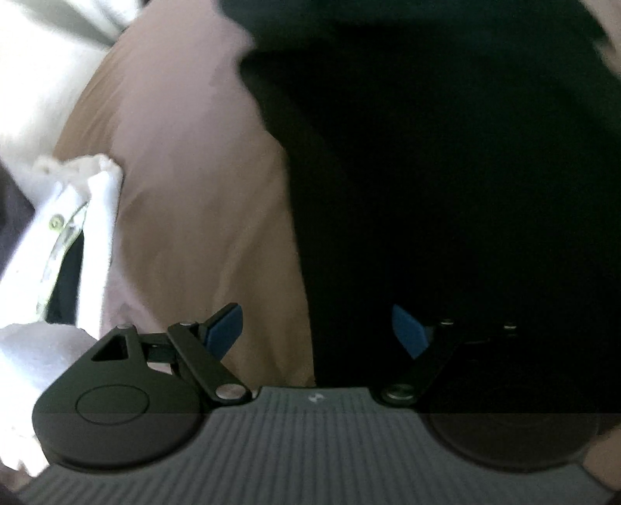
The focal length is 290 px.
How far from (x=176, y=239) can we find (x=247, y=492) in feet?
0.785

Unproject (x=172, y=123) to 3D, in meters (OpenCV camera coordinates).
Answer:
(-0.159, -0.151, 0.274)

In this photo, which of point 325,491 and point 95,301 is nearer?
point 325,491

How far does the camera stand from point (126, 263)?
0.819ft

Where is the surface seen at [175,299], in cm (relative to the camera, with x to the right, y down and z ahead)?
(-12.0, 3.7, 23.0)

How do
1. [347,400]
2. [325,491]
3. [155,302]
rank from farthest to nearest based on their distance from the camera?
[155,302], [347,400], [325,491]

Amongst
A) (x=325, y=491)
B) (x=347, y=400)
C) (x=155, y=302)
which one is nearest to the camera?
(x=325, y=491)

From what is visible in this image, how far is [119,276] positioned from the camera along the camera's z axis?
0.250 metres

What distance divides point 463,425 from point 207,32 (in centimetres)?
48.0

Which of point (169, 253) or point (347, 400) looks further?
point (169, 253)

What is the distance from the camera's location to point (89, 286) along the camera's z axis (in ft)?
0.795

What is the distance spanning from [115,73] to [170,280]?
0.425m

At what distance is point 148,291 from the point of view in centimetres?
23.9

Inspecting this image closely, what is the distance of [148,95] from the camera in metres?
0.297

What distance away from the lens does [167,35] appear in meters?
0.332

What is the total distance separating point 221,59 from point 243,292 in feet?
0.929

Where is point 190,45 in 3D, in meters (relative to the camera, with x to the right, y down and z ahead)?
(-0.176, -0.304, 0.306)

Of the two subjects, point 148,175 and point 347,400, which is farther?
point 148,175

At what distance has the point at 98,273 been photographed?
247 millimetres

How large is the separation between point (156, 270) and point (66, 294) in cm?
13.3

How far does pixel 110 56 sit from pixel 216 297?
577 millimetres

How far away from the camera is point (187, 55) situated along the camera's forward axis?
0.300 meters

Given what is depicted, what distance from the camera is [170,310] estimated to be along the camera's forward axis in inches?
9.04
